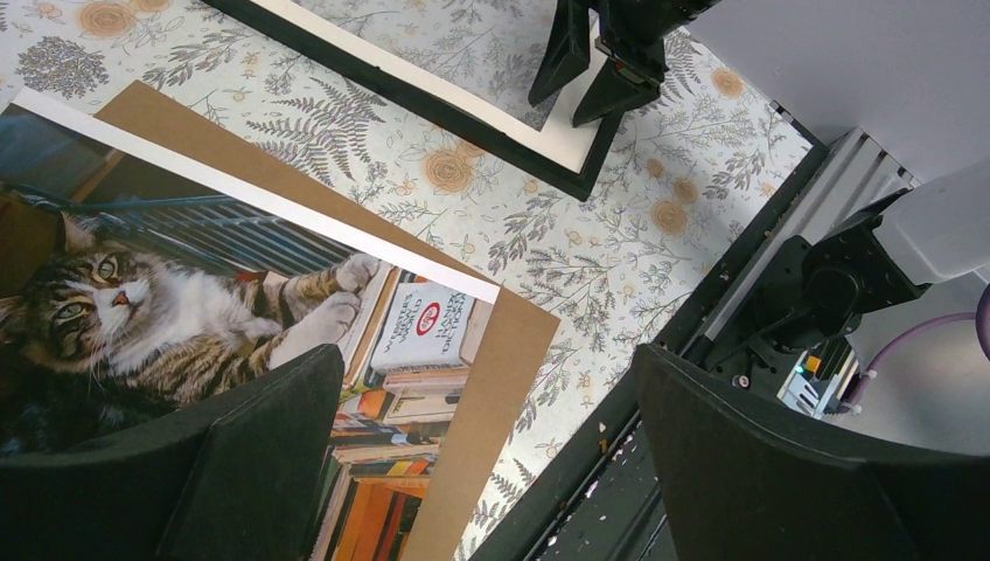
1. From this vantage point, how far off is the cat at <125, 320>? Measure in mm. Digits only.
344
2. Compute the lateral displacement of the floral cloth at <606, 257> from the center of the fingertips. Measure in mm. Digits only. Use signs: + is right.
101
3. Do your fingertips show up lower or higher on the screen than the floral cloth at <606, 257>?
lower
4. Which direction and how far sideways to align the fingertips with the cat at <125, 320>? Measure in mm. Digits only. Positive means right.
-256
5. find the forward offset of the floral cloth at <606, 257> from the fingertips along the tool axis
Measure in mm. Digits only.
233
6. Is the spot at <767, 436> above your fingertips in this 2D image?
no
